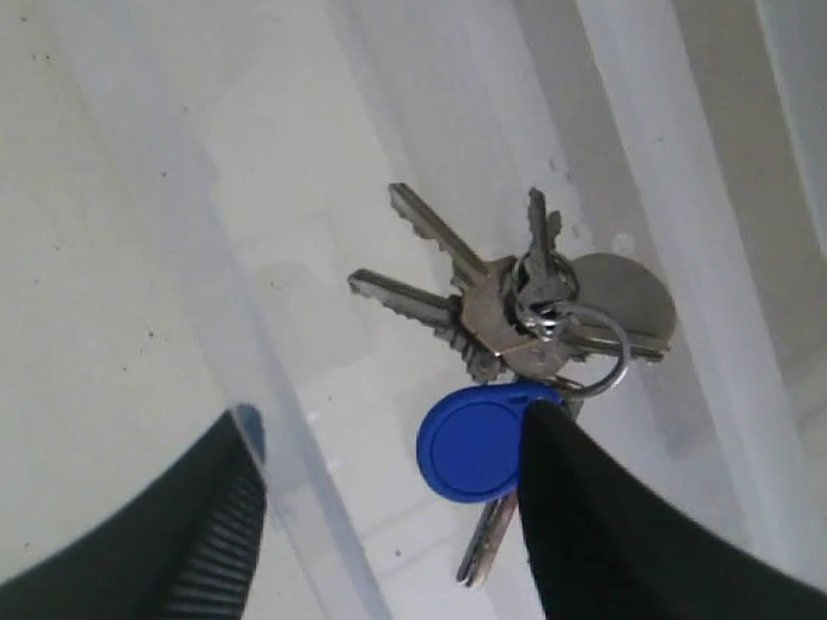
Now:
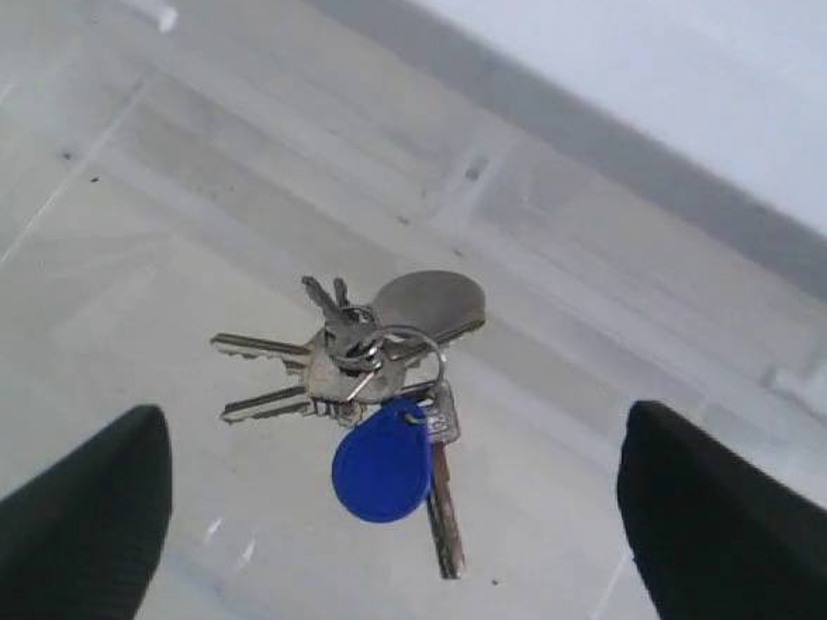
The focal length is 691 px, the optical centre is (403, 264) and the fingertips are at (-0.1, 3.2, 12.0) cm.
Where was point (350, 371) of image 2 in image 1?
[521, 327]
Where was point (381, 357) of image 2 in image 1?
[557, 332]
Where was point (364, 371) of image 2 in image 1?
[533, 336]
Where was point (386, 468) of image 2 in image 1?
[484, 449]
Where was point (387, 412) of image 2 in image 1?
[523, 391]
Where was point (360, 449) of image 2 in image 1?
[473, 413]
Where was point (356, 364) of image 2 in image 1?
[533, 324]
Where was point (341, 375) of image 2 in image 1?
[505, 323]
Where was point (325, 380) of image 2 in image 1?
[488, 317]
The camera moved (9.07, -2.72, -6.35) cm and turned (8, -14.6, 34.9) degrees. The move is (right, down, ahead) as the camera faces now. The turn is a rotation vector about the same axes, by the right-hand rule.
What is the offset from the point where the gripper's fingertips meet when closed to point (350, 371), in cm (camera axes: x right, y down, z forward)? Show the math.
Same point in image 1: (521, 327)
Lens distortion: small
Corrected for the turn = (521, 327) rotated by (-8, 14.6, -34.9) degrees = (755, 286)
Parallax in x = 755 - 350 = 405 px
Pixels from centre = 755 - 403 = 352 px
Depth = (focal length * move right - pixels from centre * move ahead) / parallax = (691 * 9.07 - 352 * (-6.35)) / 405 = (6267.37 - (-2235.2)) / 405 = 8502.57 / 405 = 21.0 cm
Right of the camera = (x - centre x) * depth / focal length = (350 - 403) * 21.0 / 691 = -1.6 cm
Down from the camera = (y - centre y) * depth / focal length = (371 - 264) * 21.0 / 691 = 3.3 cm
From the fingertips = (right, down, depth) - fingertips = (-1.6, 3.3, 21.0) - (-0.1, 3.2, 12.0) = (-1.5, 0.1, 9.0) cm
Between the fingers? no
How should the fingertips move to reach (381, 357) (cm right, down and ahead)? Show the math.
Same point in image 1: (557, 332)
Lens distortion: small
Corrected for the turn = (557, 332) rotated by (-8, 14.6, -34.9) degrees = (794, 268)
Parallax in x = 794 - 381 = 413 px
Pixels from centre = 794 - 403 = 391 px
Depth = (focal length * move right - pixels from centre * move ahead) / parallax = (691 * 9.07 - 391 * (-6.35)) / 413 = (6267.37 - (-2482.85)) / 413 = 8750.22 / 413 = 21.2 cm
Right of the camera = (x - centre x) * depth / focal length = (381 - 403) * 21.2 / 691 = -0.7 cm
Down from the camera = (y - centre y) * depth / focal length = (357 - 264) * 21.2 / 691 = 2.9 cm
From the fingertips = (right, down, depth) - fingertips = (-0.7, 2.9, 21.2) - (-0.1, 3.2, 12.0) = (-0.6, -0.3, 9.2) cm
Between the fingers? no
